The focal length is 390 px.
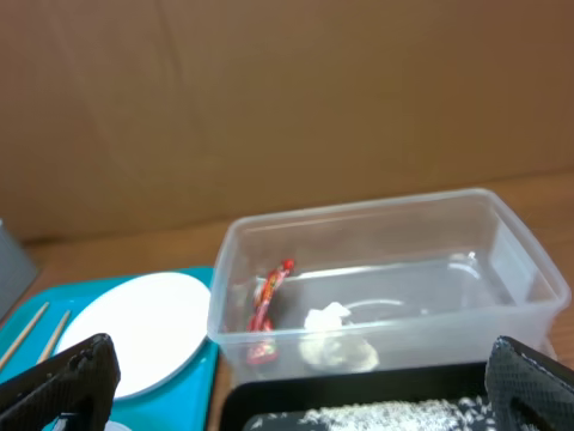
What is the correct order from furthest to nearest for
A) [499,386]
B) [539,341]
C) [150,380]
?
[150,380], [539,341], [499,386]

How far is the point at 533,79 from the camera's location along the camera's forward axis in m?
0.557

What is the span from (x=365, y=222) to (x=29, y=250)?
2.046 ft

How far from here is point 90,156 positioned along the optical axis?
0.627m

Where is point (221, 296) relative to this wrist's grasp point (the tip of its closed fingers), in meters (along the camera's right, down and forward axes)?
(-0.067, 0.045, 0.292)

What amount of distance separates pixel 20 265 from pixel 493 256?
68.2cm

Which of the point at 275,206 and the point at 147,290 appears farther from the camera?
the point at 275,206

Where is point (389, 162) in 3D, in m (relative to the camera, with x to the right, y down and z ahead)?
(0.169, -0.088, 0.633)

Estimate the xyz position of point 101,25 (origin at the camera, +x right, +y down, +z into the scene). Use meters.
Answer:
(-0.245, -0.250, 0.516)

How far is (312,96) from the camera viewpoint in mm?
572

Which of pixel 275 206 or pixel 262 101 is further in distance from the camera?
pixel 275 206

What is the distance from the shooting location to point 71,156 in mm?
627

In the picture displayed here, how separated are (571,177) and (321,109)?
428 millimetres

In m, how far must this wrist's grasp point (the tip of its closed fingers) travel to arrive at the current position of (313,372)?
0.301

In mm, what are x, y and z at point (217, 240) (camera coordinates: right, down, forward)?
(-115, 40, 645)

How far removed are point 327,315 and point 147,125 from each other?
0.389m

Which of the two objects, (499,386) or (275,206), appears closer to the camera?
(499,386)

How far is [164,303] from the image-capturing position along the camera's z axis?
1.707 ft

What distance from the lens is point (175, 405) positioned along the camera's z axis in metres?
0.400

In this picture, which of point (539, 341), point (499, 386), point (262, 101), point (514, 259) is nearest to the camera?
point (499, 386)

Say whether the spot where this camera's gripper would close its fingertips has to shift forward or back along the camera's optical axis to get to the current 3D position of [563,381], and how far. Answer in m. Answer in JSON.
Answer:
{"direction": "back", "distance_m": 0.028}

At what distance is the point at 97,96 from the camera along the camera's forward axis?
0.570 m

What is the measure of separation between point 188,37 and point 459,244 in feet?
1.484

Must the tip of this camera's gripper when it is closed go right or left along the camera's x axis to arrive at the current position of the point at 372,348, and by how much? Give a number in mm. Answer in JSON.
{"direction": "right", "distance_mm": 75}

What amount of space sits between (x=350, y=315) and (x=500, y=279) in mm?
174

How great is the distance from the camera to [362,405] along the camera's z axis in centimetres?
36.2

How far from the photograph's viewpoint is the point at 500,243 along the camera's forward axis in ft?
1.385
